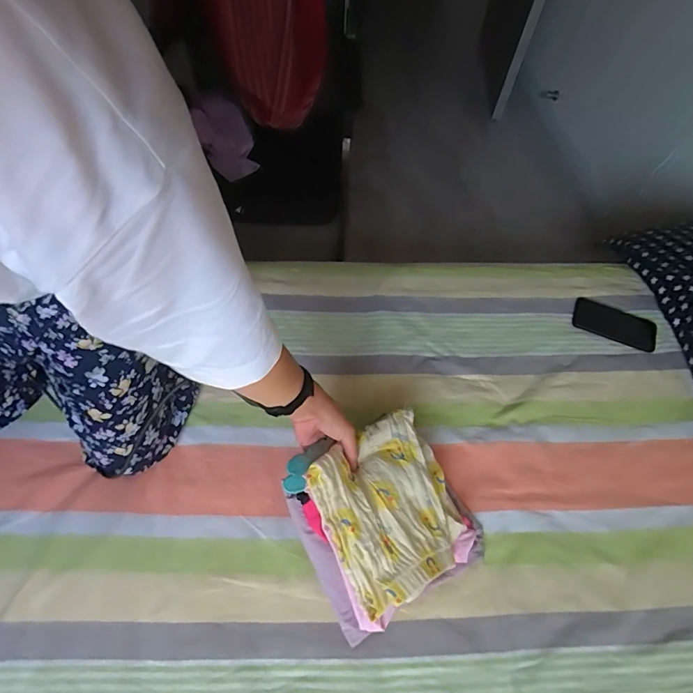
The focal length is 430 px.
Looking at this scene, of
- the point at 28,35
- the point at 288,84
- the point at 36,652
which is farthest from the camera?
the point at 288,84

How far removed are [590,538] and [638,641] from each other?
13.7cm

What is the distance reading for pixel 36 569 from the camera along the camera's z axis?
597mm

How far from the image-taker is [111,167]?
163mm

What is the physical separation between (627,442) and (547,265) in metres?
0.43

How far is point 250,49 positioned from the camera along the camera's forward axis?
1.09m

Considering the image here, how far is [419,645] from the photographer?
1.920 feet

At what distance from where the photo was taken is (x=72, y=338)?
514mm

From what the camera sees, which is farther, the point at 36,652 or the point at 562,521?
the point at 562,521

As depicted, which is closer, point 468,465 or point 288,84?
point 468,465

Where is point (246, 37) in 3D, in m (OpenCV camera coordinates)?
(-0.254, -0.784, 1.081)

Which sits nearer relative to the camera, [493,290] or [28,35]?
[28,35]

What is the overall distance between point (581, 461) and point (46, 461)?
88.7cm

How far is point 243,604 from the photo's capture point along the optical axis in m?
0.59

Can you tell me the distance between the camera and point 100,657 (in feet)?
1.82

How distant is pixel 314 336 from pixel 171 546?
424 millimetres

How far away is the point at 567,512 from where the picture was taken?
0.69 m

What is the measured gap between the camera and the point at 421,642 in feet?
1.93

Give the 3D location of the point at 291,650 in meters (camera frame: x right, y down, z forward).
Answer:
(-0.073, 0.408, 0.571)

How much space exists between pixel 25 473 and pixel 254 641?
43.2cm

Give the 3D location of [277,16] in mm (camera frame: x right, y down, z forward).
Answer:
(-169, -804, 1036)

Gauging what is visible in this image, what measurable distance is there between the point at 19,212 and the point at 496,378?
77.8 cm

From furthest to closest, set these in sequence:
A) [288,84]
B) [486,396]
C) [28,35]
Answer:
[288,84] → [486,396] → [28,35]
